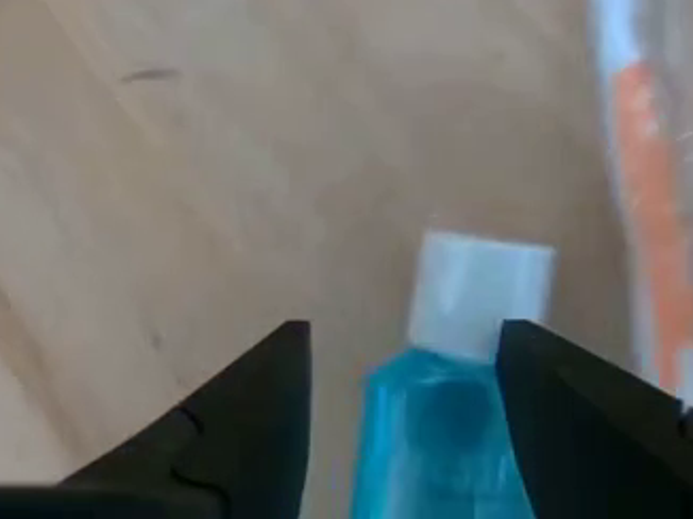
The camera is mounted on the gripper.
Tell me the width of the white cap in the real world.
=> Maybe 0.022 metres.
